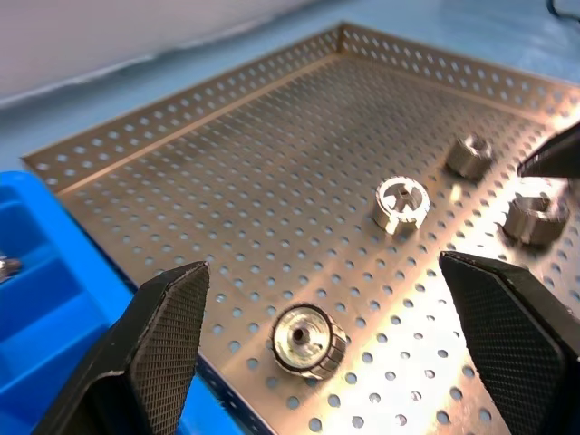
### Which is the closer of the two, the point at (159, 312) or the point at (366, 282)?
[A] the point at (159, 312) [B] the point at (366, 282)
[A] the point at (159, 312)

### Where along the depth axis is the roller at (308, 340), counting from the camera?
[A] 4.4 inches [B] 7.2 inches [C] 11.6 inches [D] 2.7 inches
[B] 7.2 inches

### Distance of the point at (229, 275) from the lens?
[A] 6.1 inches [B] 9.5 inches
[B] 9.5 inches

